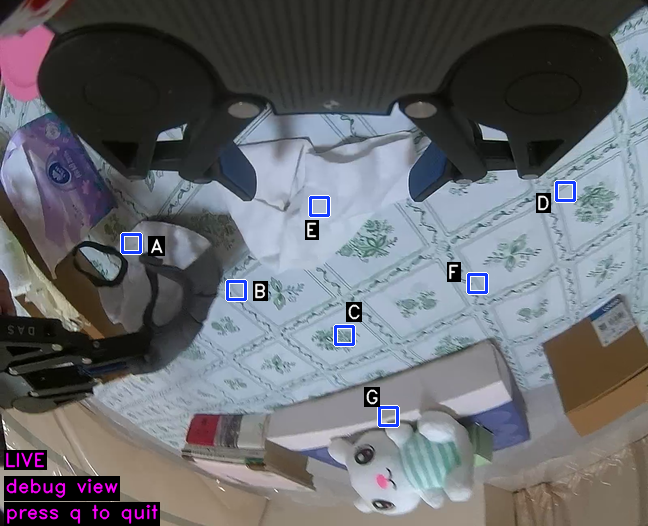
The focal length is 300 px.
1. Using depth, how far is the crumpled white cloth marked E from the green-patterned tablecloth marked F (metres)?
About 0.161 m.
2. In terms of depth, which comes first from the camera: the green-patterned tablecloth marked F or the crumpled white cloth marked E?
The crumpled white cloth.
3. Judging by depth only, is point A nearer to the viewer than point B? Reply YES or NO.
YES.
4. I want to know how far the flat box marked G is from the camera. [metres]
About 0.317 m.
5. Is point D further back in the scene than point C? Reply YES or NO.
NO.
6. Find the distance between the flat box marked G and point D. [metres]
About 0.294 m.
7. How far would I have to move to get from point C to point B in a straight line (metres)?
About 0.122 m.
